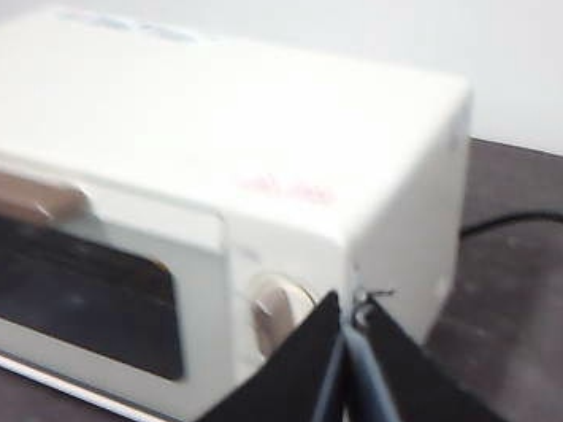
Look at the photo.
Input: Would pixel x=49, y=348 be more than 28 cm from the camera in this shot? Yes or no?
Output: yes
Input: How far do you reckon pixel x=536, y=64 is from pixel x=49, y=348? (in centimetres)
Output: 55.0 cm
Input: Depth reading at pixel x=398, y=207? (in centimetres)
Output: 36.1 cm
Input: What depth does the camera see pixel x=430, y=249 at? (in centimetres)
Output: 45.2 cm
Input: what is distance of pixel x=313, y=113 to the camera
(in centimetres)
Output: 41.2 cm
Input: Can you tell how far pixel x=536, y=64 is from the camera? (in centimetres)
Output: 73.7 cm
